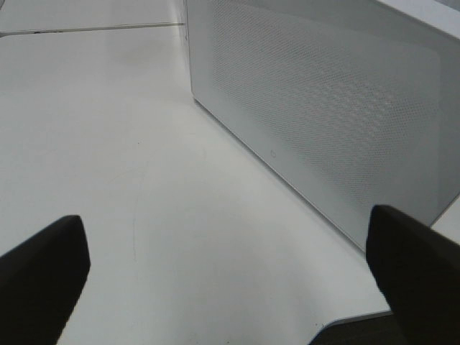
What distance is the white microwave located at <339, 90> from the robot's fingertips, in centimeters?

20.6

